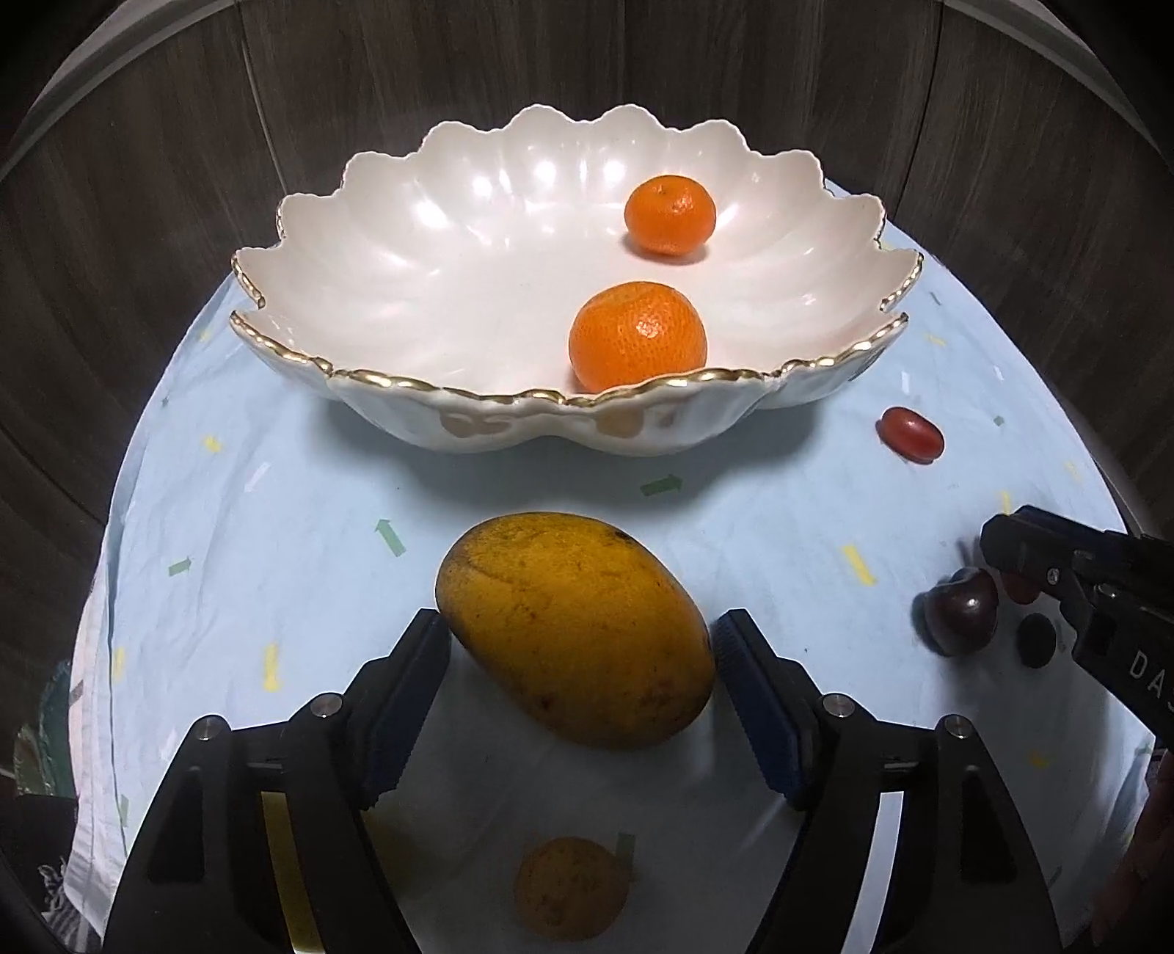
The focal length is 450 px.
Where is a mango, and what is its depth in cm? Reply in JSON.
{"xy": [588, 634], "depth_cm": 8.8}
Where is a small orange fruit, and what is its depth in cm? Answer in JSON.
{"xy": [633, 332], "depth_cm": 12.6}
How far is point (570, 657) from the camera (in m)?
0.087
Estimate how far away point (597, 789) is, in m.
0.097
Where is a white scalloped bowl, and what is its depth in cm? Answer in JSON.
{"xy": [422, 296], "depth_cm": 19.4}
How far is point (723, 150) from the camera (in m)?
0.203
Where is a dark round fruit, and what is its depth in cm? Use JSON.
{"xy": [960, 610], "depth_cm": 9.8}
